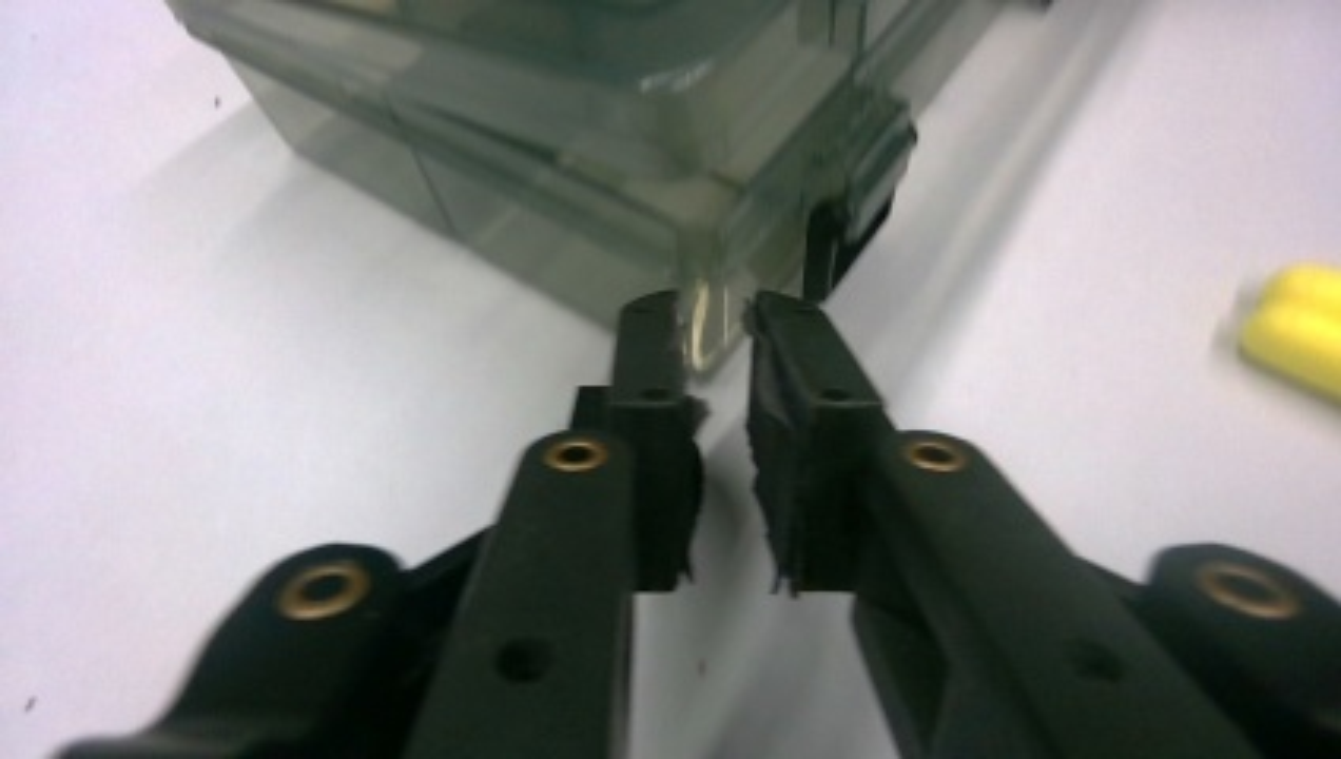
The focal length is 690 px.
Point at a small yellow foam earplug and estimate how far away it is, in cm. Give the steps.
Location: (1291, 327)
Endpoints: (1290, 267), (1290, 377)
Apparent size = 377 − 267 = 110 px
True size ≈ 1.9 cm
Distance from the camera = focal length × true size ÷ apparent size = 690 × 1.9 ÷ 110 = 11.9 cm
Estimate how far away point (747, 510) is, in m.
0.11
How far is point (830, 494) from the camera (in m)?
0.08
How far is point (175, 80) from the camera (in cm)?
19.0
